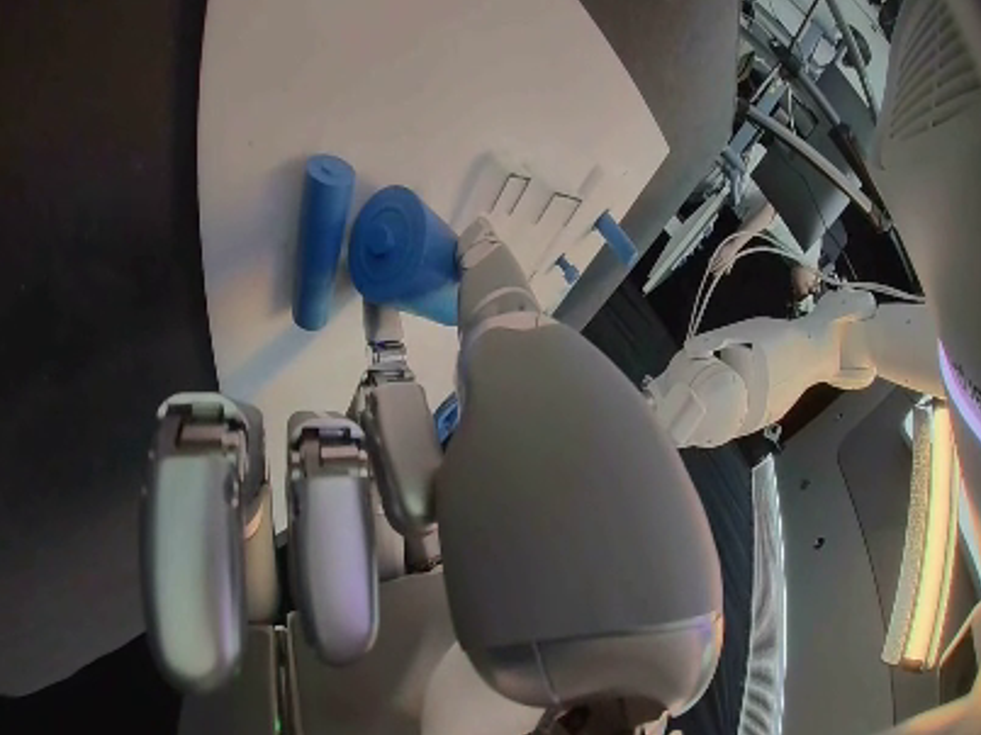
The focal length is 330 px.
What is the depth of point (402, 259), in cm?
10.3
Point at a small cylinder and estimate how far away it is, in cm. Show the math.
Pixel: (322, 244)
Edges: (310, 330), (332, 156)
Size in the image = √((332 − 310)² + (330 − 156)²) = 175 px
Physical size ≈ 4.9 cm
Distance = focal length × physical size ÷ size in the image = 330 × 4.9 ÷ 175 = 9.2 cm
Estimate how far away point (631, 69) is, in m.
0.15
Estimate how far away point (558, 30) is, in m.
0.10
